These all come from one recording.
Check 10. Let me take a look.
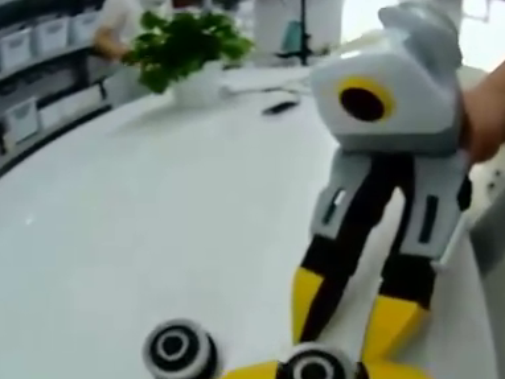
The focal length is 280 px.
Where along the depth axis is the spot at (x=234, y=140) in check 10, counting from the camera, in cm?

Close to 47.2 centimeters.

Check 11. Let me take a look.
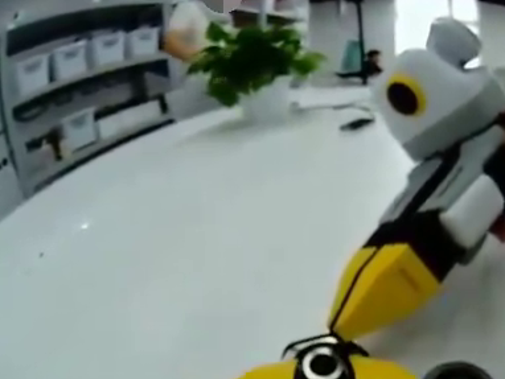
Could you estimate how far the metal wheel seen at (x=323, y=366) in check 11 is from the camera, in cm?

Looks like 10.7 centimeters.

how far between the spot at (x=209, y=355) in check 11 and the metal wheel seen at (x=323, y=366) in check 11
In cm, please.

7.2 centimeters

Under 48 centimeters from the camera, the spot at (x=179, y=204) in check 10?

Yes.

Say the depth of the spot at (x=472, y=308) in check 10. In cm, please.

Approximately 13.7 centimeters.

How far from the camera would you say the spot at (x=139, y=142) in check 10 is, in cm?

Depth: 56.4 centimeters.

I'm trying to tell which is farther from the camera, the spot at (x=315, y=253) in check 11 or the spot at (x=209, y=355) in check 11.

That would be the spot at (x=315, y=253) in check 11.

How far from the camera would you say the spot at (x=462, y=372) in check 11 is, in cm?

Depth: 7.7 centimeters.

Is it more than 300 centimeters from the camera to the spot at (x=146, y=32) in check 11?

No.

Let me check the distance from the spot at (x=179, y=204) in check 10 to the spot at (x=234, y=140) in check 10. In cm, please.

Looks like 20.0 centimeters.

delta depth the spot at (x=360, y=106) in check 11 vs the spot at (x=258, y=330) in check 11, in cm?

67.0 centimeters, approximately.

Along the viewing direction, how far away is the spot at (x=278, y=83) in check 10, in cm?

About 98.7 centimeters.

